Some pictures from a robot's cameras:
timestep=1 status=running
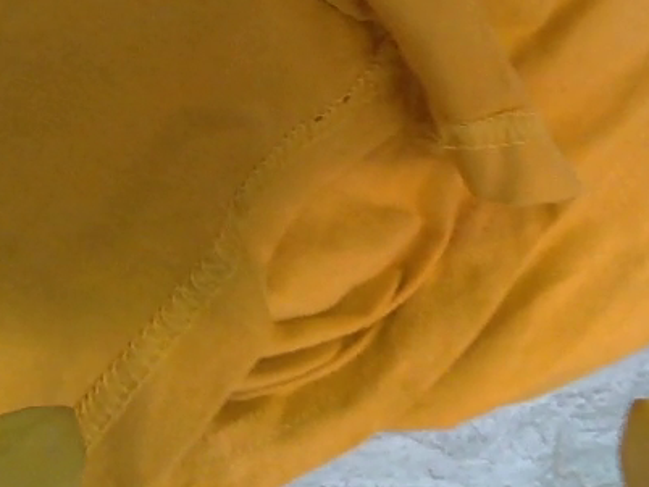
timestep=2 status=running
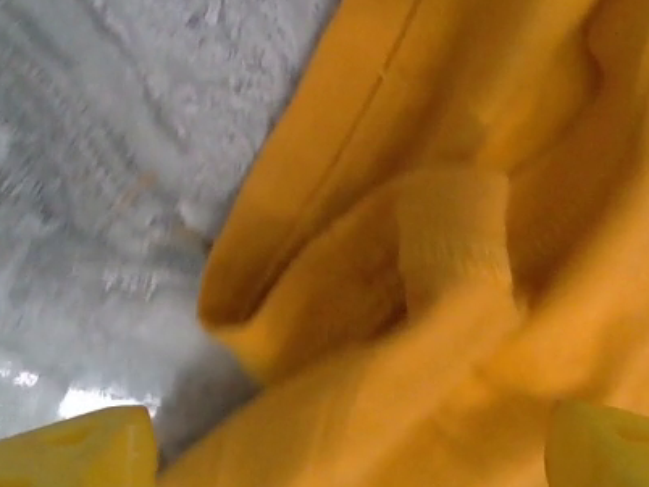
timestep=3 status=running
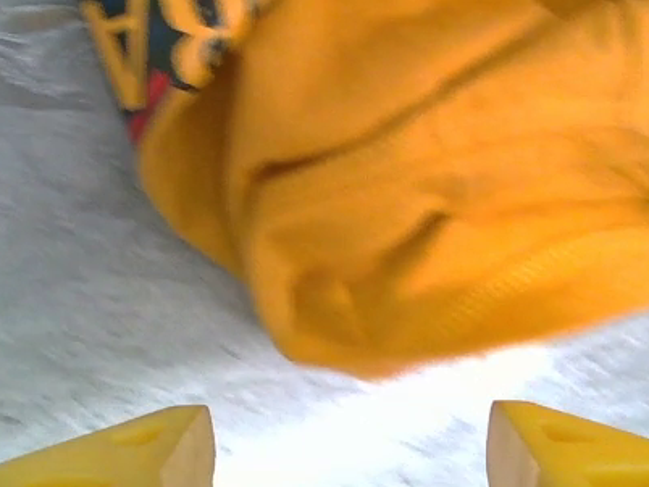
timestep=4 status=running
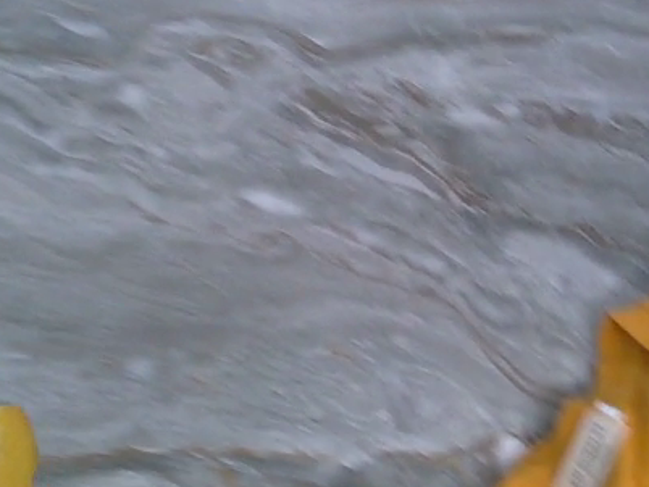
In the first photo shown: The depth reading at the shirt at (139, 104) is 12 cm.
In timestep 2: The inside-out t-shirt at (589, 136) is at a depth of 15 cm.
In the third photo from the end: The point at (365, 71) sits 14 cm from the camera.
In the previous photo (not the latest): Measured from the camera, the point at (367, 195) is 13 cm away.
